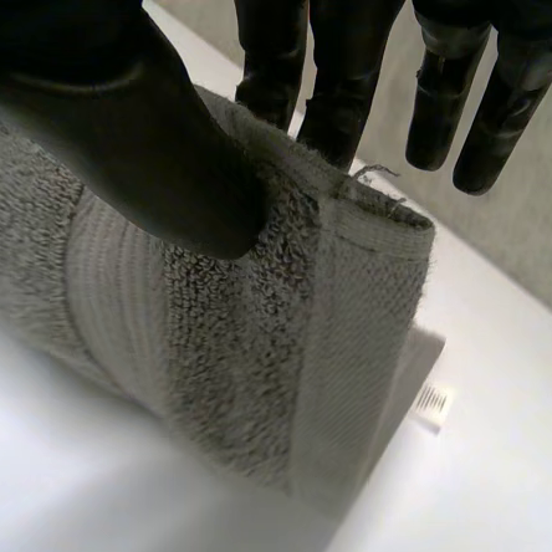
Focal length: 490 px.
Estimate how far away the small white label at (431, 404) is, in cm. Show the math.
Real span ≈ 2.5 cm
Opposite edges: (417, 397), (448, 412)
Span in the image = √((448 - 417)² + (412 - 397)²) = 34 px
Depth = focal length · real span / span in the image = 490 · 2.5 / 34 = 36.0 cm
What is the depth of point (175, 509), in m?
0.21
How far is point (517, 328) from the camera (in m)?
0.52
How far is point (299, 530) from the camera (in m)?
0.23
